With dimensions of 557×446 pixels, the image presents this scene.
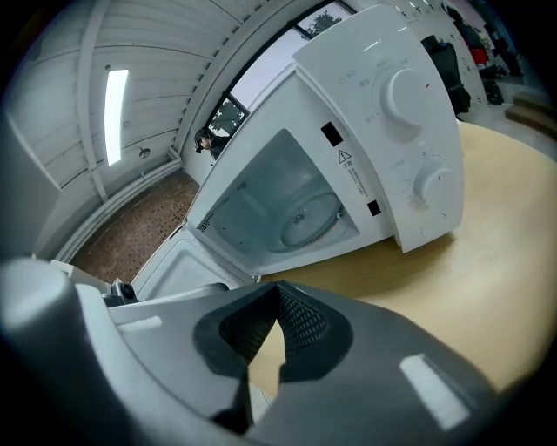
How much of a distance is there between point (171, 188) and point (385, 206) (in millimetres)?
3510

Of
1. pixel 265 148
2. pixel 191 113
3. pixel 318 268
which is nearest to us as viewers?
pixel 265 148

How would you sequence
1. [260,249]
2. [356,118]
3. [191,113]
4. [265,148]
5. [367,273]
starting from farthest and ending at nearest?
1. [191,113]
2. [260,249]
3. [367,273]
4. [265,148]
5. [356,118]

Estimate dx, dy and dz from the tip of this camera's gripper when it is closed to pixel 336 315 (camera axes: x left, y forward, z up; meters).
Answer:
(-0.037, -0.049, 0.003)

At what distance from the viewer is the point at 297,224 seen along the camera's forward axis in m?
0.347

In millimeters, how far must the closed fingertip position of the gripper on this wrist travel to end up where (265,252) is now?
255

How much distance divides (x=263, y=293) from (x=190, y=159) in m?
3.529

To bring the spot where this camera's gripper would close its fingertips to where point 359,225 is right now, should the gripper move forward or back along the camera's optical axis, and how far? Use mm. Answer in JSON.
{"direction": "forward", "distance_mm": 57}

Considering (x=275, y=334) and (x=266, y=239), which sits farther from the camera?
(x=266, y=239)

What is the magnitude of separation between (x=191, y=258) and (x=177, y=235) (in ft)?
0.197

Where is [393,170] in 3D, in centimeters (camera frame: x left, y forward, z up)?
(-9.5, 8.4, 4.2)

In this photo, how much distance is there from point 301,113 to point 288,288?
15.4 cm

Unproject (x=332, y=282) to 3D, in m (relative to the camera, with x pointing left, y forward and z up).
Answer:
(-0.091, 0.204, -0.105)

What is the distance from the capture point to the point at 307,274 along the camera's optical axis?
10.01 inches

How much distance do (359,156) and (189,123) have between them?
10.200 feet

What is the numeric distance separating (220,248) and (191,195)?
3.141 meters

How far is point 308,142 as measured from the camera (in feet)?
0.393

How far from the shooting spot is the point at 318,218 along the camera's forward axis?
0.947 feet

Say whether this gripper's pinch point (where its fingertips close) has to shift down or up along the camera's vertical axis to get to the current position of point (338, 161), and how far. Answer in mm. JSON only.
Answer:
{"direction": "up", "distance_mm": 115}

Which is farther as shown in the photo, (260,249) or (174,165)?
(174,165)

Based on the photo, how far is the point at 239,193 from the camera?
1.504ft

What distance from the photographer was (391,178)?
8.9cm

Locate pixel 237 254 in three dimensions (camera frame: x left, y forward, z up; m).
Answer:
(0.109, 0.327, -0.088)

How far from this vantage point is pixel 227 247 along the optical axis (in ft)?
1.043

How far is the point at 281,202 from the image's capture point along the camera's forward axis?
494 millimetres

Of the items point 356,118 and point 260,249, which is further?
point 260,249

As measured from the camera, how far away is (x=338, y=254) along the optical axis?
0.687 feet
